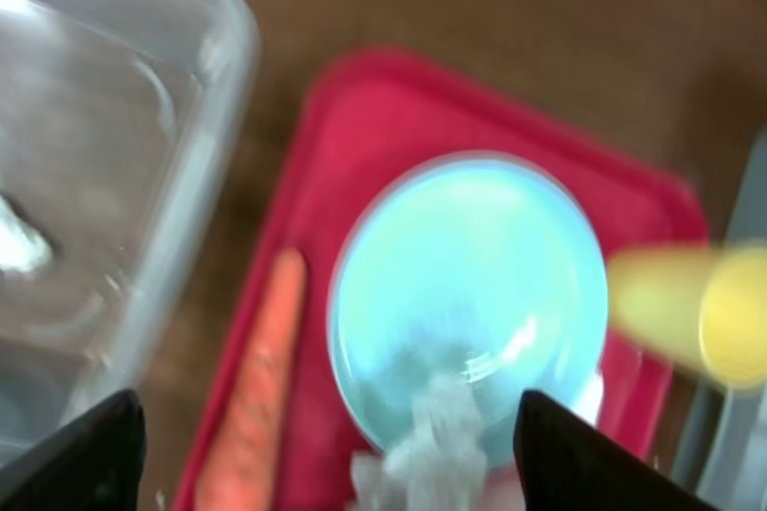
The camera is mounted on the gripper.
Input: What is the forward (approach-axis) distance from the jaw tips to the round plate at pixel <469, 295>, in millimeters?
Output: 203 millimeters.
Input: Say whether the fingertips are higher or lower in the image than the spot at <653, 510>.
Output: Higher.
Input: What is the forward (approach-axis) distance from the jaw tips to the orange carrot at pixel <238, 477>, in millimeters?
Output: 106 millimeters.
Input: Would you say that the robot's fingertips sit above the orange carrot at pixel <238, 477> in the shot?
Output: Yes.
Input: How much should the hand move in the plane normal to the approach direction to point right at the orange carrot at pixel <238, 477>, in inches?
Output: Left by 1.8 inches / down by 5.9 inches.
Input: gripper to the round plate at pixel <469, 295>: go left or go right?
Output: Right.
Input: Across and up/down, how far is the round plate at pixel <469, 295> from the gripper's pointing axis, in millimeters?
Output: Right by 83 millimeters / down by 106 millimeters.
